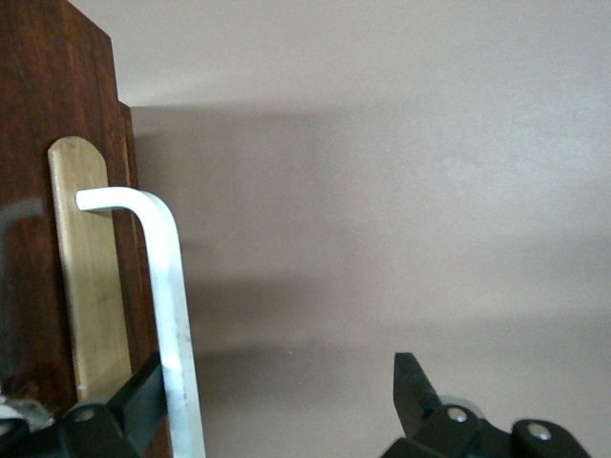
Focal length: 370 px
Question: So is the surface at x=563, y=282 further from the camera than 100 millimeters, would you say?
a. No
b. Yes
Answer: b.

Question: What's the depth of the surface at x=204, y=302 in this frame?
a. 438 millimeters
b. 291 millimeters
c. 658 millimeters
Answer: b.

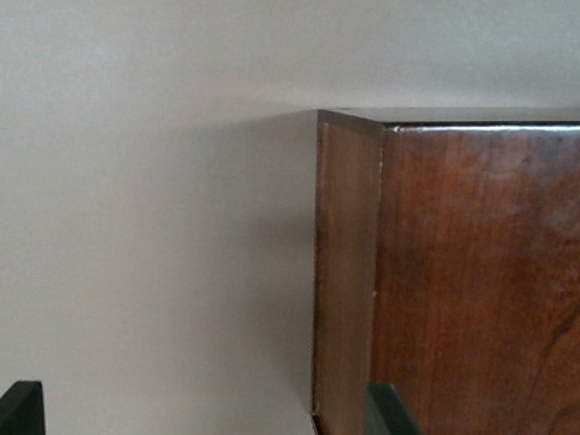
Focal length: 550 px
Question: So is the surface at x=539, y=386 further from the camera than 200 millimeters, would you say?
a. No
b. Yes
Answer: b.

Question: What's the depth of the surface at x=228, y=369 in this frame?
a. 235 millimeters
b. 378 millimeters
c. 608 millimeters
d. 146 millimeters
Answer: c.

